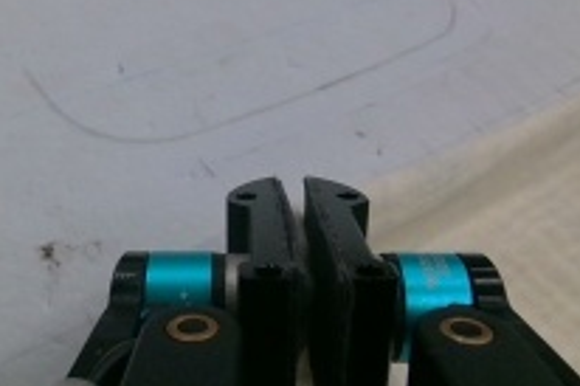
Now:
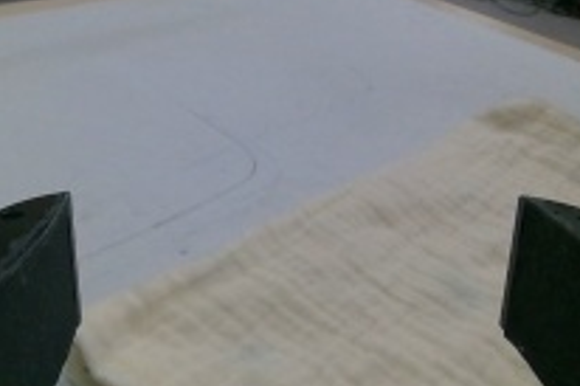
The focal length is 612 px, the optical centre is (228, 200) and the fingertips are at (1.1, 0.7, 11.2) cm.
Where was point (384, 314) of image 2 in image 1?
out of view
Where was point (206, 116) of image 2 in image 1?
out of view
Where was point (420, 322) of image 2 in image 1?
out of view
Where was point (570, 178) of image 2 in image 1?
out of view
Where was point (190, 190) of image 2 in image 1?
[369, 40]
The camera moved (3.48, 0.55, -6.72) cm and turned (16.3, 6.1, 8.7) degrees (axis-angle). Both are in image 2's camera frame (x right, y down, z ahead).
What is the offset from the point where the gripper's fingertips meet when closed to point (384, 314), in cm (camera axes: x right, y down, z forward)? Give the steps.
Match in image 1: out of view, so can't triangulate
Depth by eye ≈ 21.6 cm
Right of the camera = (x - centre x) * depth / focal length = (384 - 228) * 21.6 / 612 = 5.5 cm
Down from the camera = (y - centre y) * depth / focal length = (314 - 200) * 21.6 / 612 = 4.0 cm
Offset = (right, down, depth) - fingertips = (5.5, 4.0, 21.6) - (1.1, 0.7, 11.2) = (4.4, 3.3, 10.4) cm
Between the fingers? no
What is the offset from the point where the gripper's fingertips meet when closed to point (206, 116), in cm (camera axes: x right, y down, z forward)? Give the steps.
Match in image 1: out of view, so can't triangulate
Depth by eye ≈ 32.1 cm
Right of the camera = (x - centre x) * depth / focal length = (206 - 228) * 32.1 / 612 = -1.2 cm
Down from the camera = (y - centre y) * depth / focal length = (116 - 200) * 32.1 / 612 = -4.4 cm
Offset = (right, down, depth) - fingertips = (-1.2, -4.4, 32.1) - (1.1, 0.7, 11.2) = (-2.3, -5.1, 20.9) cm
Between the fingers? no
